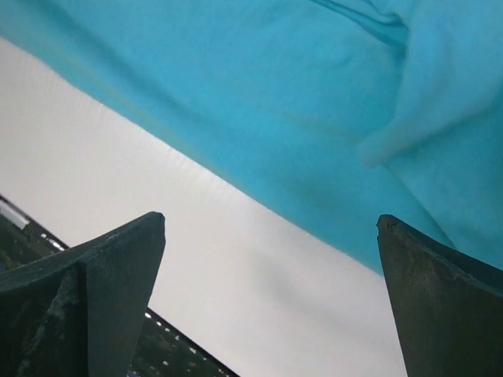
distance from fingertips to the cloth at (418, 64)	3 in
